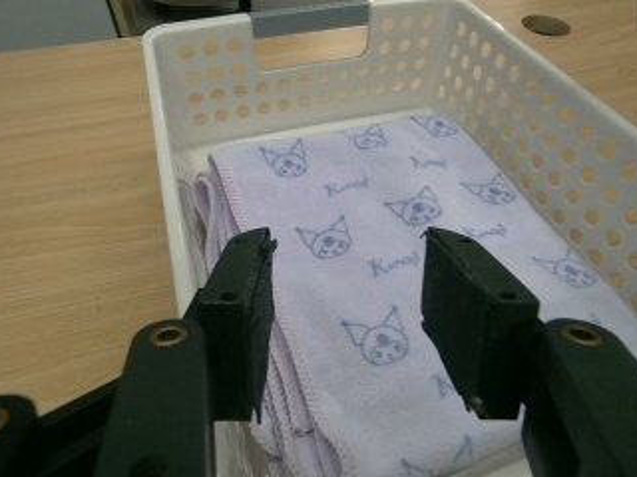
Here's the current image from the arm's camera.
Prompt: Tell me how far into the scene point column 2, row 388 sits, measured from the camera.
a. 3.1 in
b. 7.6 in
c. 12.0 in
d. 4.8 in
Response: b. 7.6 in

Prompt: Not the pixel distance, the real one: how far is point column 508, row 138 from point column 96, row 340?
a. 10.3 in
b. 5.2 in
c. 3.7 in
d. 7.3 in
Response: a. 10.3 in

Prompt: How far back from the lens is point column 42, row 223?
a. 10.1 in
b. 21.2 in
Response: a. 10.1 in

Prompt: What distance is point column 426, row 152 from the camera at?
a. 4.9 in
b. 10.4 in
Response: b. 10.4 in

